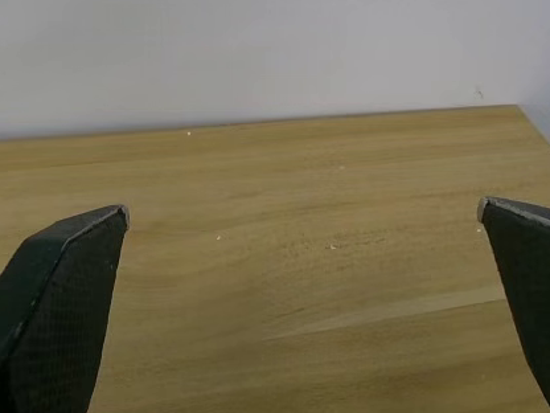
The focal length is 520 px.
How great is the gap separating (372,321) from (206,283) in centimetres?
5.7

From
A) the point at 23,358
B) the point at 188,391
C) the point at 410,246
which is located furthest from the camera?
the point at 410,246

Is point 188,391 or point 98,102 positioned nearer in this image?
point 188,391

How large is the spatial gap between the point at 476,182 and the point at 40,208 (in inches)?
7.25

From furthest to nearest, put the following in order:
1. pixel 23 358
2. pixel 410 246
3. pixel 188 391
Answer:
pixel 410 246 → pixel 188 391 → pixel 23 358

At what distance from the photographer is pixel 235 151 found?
225mm

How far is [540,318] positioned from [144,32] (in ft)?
0.567

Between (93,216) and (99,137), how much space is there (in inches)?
5.65

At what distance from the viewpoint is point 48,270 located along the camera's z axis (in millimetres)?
69

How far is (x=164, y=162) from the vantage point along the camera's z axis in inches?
8.55

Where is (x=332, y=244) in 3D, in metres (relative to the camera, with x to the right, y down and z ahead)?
(0.022, 0.014, 0.198)

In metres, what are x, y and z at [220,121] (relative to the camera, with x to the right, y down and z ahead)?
(-0.026, -0.040, 0.241)

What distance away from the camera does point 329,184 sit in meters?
0.218

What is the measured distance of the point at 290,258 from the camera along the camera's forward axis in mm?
191

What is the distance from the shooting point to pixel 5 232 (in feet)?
0.609

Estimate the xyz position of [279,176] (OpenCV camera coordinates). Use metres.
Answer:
(0.002, -0.012, 0.218)

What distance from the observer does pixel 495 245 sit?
0.323 feet

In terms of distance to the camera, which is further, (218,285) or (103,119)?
(103,119)

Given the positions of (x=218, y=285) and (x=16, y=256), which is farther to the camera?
(x=218, y=285)

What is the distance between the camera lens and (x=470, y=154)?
0.245m

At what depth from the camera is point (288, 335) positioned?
0.558 feet

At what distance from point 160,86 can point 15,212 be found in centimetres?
7.8

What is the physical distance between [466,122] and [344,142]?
7.0 centimetres
